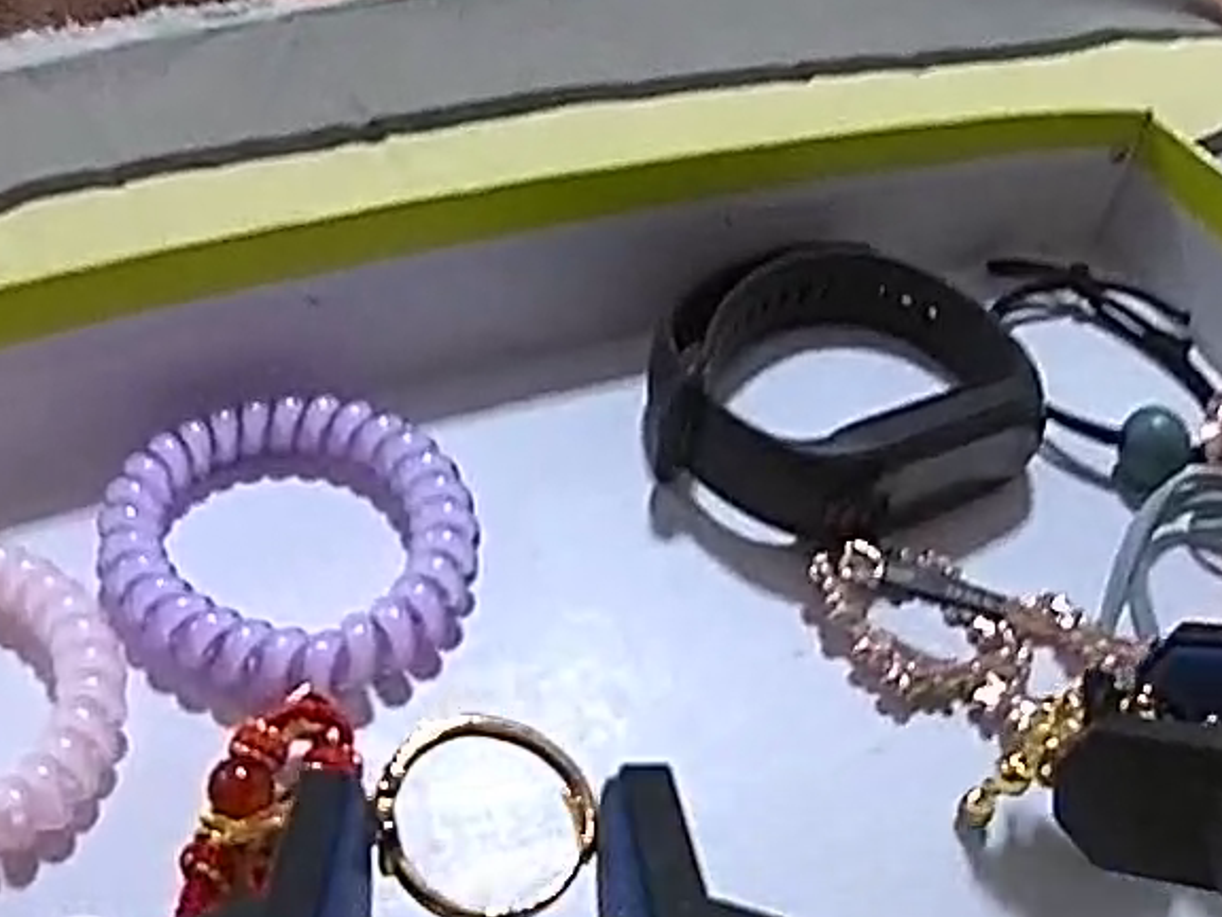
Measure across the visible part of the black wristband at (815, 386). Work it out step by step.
True span ≈ 6.1 cm
Opposite edges: (664, 323), (1024, 473)
Span in the image = √((1024 - 664)² + (473 - 323)²) = 390 px
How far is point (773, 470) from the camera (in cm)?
17.6
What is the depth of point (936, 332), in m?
0.214
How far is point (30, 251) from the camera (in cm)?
22.7
